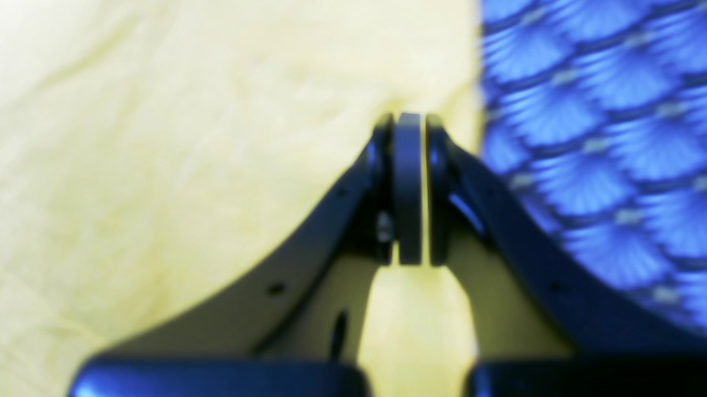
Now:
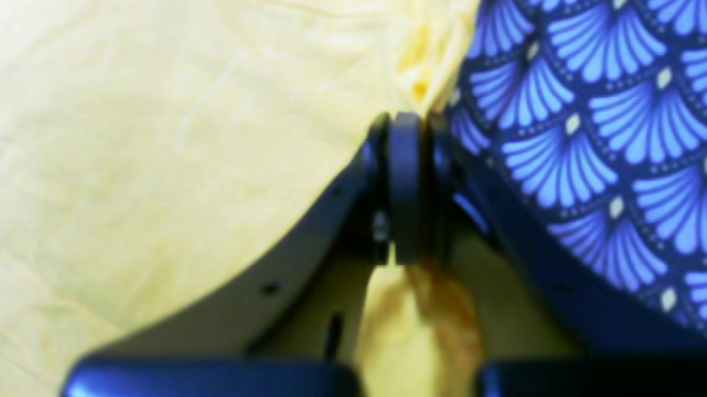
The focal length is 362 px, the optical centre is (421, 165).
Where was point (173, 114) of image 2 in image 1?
[175, 155]
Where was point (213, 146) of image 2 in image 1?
[212, 186]
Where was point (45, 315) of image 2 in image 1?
[51, 336]
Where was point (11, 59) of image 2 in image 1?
[20, 96]
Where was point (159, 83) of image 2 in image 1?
[163, 126]
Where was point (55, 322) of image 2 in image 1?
[60, 343]
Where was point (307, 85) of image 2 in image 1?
[298, 134]
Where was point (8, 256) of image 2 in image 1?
[16, 281]
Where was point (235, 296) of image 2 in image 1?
on the gripper
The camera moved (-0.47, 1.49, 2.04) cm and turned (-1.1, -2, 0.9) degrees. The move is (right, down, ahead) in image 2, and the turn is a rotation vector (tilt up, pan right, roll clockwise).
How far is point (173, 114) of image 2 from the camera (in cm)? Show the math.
Match in image 1: (175, 155)
Lens distortion: small
Corrected for the turn = (175, 155) rotated by (1.1, 2, -0.9) degrees = (193, 152)
Parallax in y = 152 - 114 = 38 px
Pixels from centre = 152 - 165 = -13 px
Depth = (focal length * move down - pixels from centre * move ahead) / parallax = (362 * 1.49 - (-13) * 2.04) / 38 = (539.38 - (-26.52)) / 38 = 565.9 / 38 = 14.9 cm
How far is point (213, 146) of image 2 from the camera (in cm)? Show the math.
Match in image 1: (212, 186)
Lens distortion: small
Corrected for the turn = (212, 186) rotated by (1.1, 2, -0.9) degrees = (229, 182)
Parallax in y = 182 - 146 = 36 px
Pixels from centre = 182 - 165 = 17 px
Depth = (focal length * move down - pixels from centre * move ahead) / parallax = (362 * 1.49 - 17 * 2.04) / 36 = (539.38 - 34.68) / 36 = 504.7 / 36 = 14.0 cm
